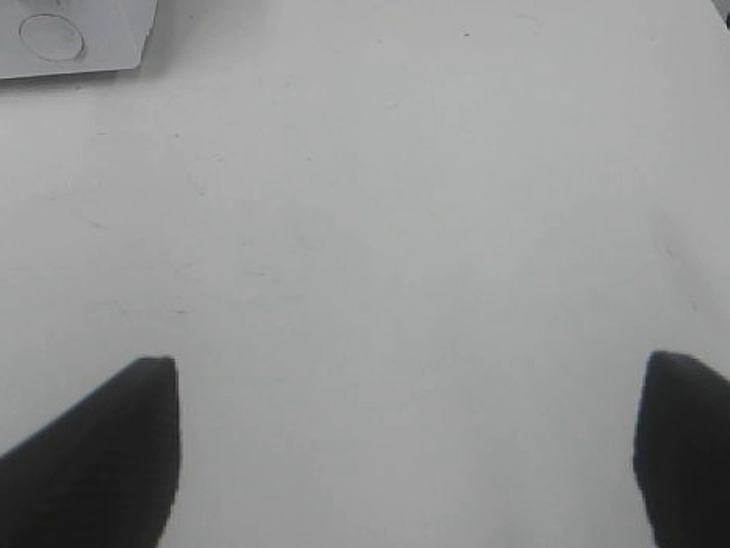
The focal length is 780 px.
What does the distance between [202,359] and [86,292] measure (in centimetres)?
7.9

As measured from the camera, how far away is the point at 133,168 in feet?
1.547

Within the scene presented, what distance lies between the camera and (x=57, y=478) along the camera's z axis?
86mm

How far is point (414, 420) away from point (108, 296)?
173 mm

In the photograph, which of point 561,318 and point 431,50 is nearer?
point 561,318

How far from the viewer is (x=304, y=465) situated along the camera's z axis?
14.14 inches

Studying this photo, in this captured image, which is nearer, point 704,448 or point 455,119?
point 704,448

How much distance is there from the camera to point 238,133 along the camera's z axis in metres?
0.483

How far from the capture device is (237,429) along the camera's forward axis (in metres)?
0.371

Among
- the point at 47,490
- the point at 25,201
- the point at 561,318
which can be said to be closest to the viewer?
the point at 47,490

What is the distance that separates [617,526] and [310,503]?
130 millimetres

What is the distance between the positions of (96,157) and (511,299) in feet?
0.863

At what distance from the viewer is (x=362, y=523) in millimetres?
343

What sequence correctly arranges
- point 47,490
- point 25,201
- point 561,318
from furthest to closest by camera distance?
point 25,201
point 561,318
point 47,490

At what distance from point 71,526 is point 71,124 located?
453mm

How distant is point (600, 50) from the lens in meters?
0.510

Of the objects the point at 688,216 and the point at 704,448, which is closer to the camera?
the point at 704,448

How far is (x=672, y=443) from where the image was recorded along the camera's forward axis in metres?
0.108

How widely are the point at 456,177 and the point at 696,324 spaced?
0.153m

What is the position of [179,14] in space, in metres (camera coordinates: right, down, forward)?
(-0.132, -0.185, 0.555)

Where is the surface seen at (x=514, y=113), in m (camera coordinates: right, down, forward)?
(0.094, -0.101, 0.480)

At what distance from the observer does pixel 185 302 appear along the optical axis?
41.4 cm

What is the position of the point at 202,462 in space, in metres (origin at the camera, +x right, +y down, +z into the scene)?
(-0.072, 0.083, 0.364)
